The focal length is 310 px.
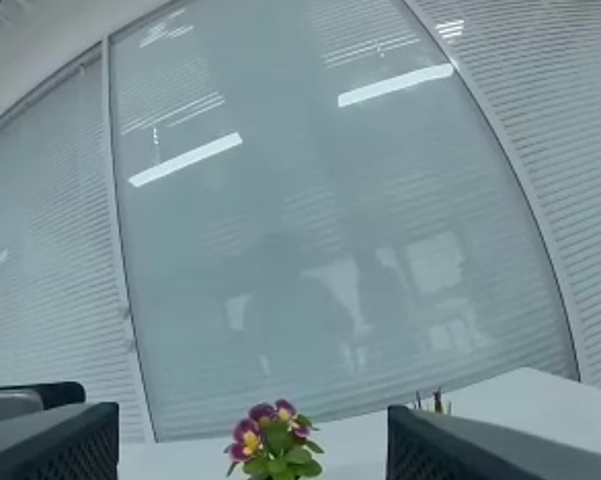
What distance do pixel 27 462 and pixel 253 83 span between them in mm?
988

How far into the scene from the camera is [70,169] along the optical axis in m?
0.92

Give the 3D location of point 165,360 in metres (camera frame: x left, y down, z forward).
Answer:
(0.349, 0.317, 0.727)

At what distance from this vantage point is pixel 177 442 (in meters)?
0.67

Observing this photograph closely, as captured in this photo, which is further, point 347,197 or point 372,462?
point 347,197

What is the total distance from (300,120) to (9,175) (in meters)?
1.26

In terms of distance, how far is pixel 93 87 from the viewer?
1.01m

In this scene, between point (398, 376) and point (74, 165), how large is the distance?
1.21m

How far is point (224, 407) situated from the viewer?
68.6 centimetres

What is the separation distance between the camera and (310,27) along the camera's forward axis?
2.938ft

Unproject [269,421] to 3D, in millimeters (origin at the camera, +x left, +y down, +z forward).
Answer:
(30, 206, 319)

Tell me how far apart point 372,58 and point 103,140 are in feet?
2.95

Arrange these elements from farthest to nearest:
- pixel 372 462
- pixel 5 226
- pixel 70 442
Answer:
pixel 5 226 > pixel 372 462 > pixel 70 442

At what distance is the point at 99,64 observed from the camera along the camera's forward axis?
3.401 feet

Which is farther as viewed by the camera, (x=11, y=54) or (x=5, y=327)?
(x=11, y=54)

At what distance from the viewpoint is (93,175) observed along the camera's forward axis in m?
0.90

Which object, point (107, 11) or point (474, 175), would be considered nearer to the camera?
point (474, 175)

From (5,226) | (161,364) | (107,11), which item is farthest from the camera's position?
(107,11)

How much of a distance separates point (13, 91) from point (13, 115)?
15.2 centimetres

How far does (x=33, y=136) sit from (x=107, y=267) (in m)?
0.80

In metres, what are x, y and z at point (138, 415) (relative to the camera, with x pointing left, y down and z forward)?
(0.427, 0.480, 0.693)

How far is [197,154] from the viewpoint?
84.9 centimetres

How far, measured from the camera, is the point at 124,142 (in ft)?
2.97
